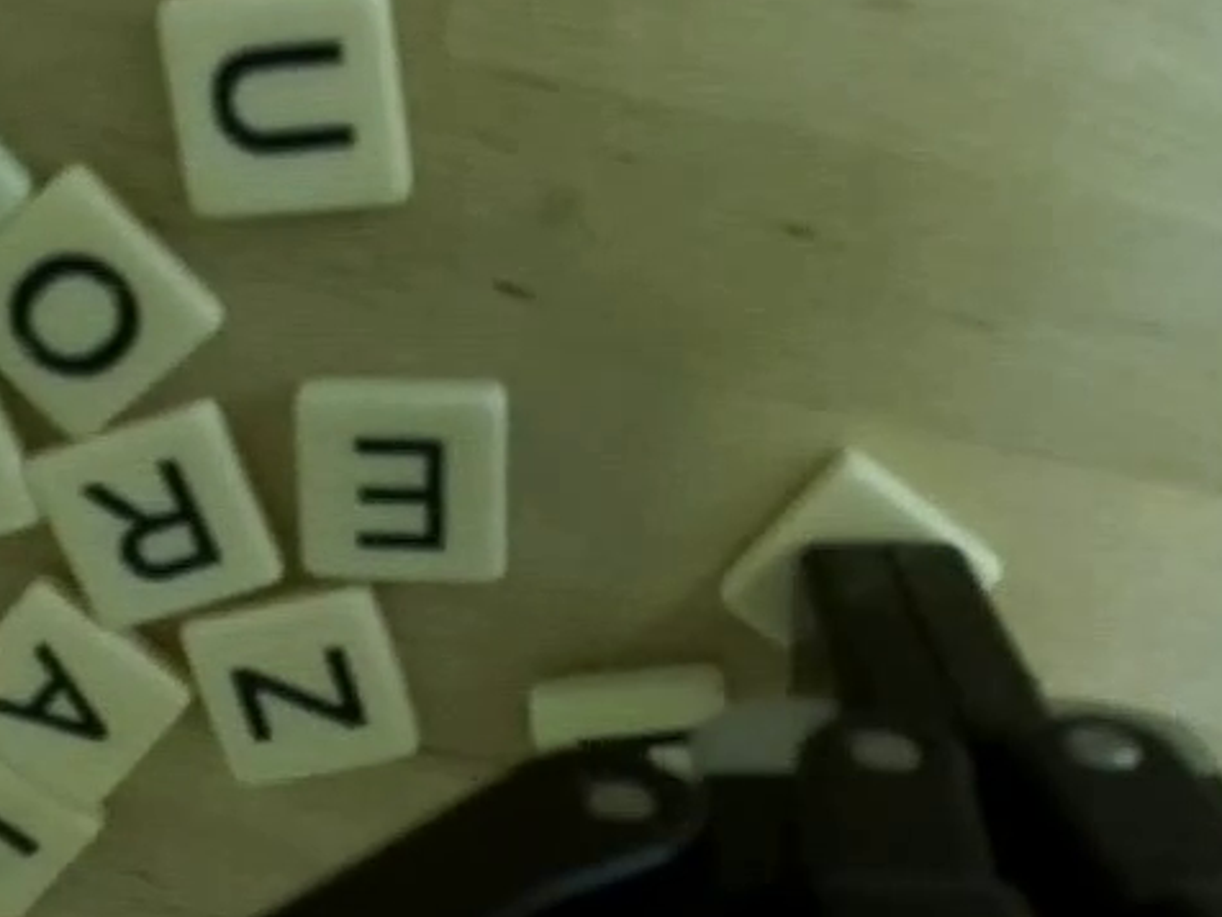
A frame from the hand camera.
Which side edge, left or right, could the lettered tiles at pixel (155, 515) reach only after the longer sideways trip?

right

If the camera were pointing due south, would the pale tile at pixel (853, 499) be east or west of the lettered tiles at pixel (155, 515)?

west

